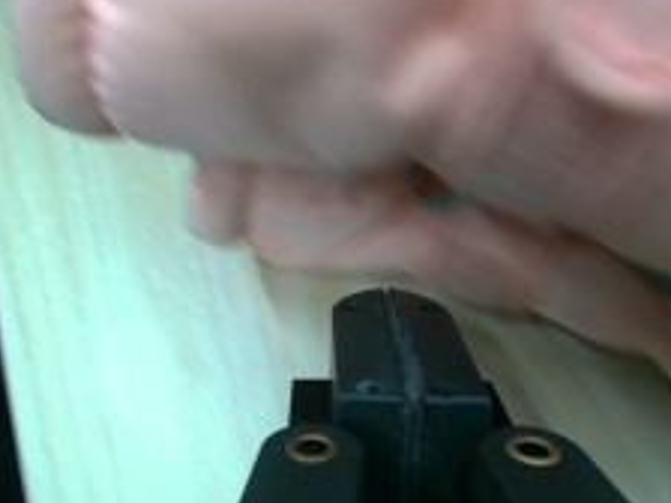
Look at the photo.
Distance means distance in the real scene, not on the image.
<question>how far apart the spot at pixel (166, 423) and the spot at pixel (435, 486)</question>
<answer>approx. 6.6 cm</answer>
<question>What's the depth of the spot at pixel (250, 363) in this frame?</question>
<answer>approx. 12.8 cm</answer>
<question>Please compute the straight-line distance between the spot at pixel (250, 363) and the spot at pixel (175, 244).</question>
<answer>approx. 3.4 cm</answer>
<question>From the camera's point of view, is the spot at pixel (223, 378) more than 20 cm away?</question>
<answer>no</answer>
